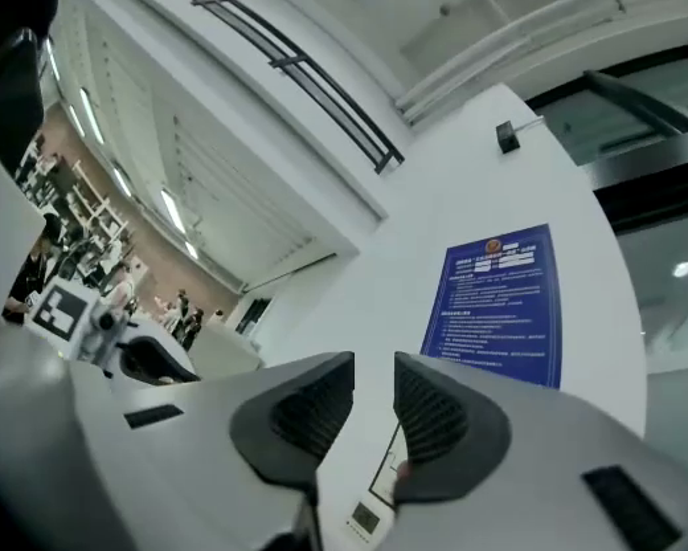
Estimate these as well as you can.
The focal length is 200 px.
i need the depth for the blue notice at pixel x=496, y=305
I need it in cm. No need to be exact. 36 centimeters.
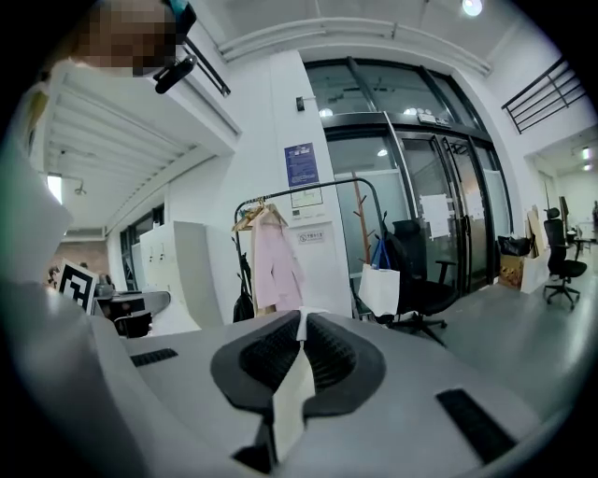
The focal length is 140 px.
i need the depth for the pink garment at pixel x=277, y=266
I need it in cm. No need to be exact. 90 centimeters.
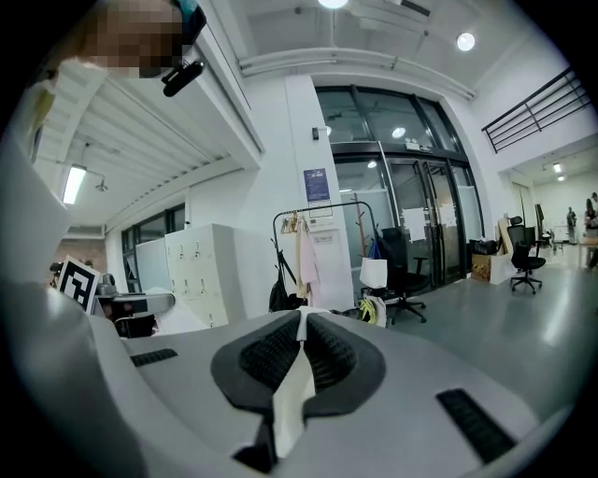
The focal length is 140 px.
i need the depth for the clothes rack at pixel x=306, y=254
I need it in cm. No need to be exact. 123 centimeters.
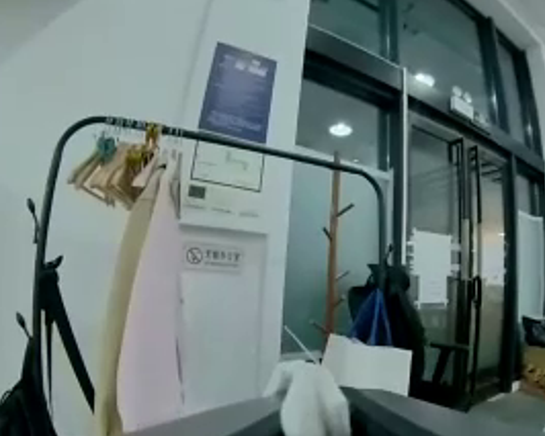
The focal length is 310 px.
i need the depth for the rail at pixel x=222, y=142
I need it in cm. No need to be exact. 95 centimeters.
